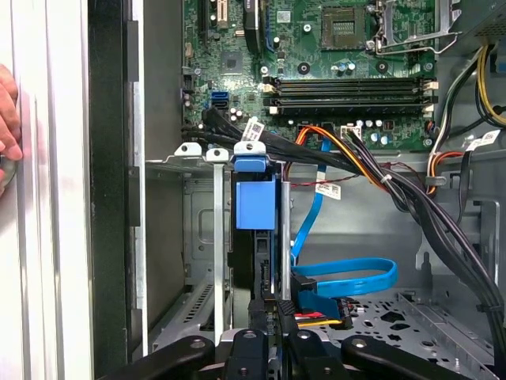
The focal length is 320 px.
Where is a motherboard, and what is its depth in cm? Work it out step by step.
Pixel: (290, 63)
Edges: (183, 75), (434, 75)
Apparent span = 434 - 183 = 251 px
Actual span: about 24.3 cm
Distance = focal length * actual span / apparent span = 320 * 24.3 / 251 = 31.0 cm
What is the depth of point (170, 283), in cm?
27.1
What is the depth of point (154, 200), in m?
0.239
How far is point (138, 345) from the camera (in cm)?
16.9
